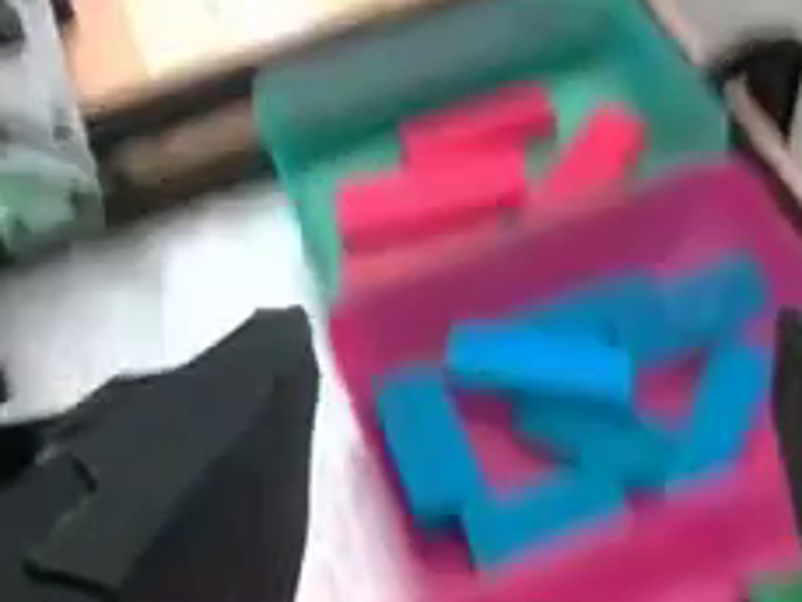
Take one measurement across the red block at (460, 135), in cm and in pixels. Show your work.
True size ~ 7.7 cm
Opposite edges: (404, 155), (549, 105)
Apparent size = sqrt((549 - 404)**2 + (155 - 105)**2) = 153 px
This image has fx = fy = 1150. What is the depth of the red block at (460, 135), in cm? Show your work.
Depth = focal length * true size / apparent size = 1150 * 7.7 / 153 = 57.9 cm
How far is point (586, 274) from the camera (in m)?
0.492
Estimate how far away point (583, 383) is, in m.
0.458
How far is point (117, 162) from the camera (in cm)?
59.3
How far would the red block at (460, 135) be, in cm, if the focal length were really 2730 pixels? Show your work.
Depth = focal length * true size / apparent size = 2730 * 7.7 / 153 = 137.4 cm
